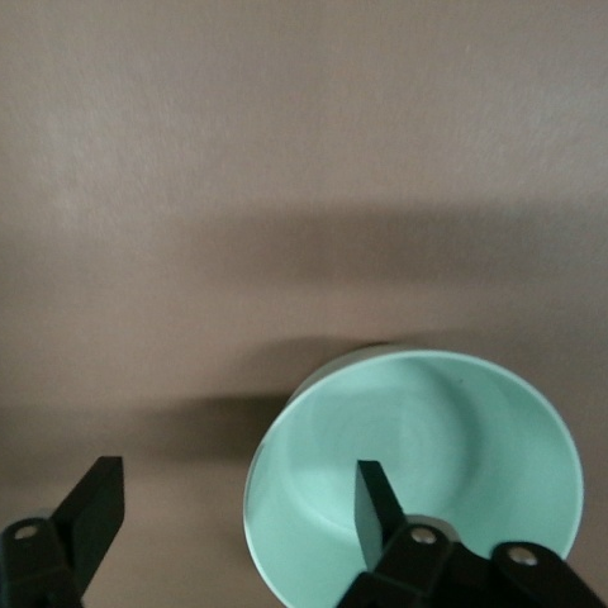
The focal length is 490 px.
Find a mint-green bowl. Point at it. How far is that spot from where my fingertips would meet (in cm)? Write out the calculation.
Where the fingertips would meet: pixel (239, 495), depth ≈ 16.4 cm
Mint-green bowl: pixel (475, 450), depth ≈ 21.3 cm
Forward = object depth - fingertip depth = 21.3 - 16.4 = 4.9 cm
Right of the fingertips ≈ 10.0 cm
Down from the fingertips ≈ -0.1 cm
Straight-line distance = √(forward² + right² + down²) = √(4.9² + 10.0² + (-0.1)²) = 11.1 cm
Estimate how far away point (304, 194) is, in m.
0.192
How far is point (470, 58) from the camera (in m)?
0.182
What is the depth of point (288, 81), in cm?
18.3
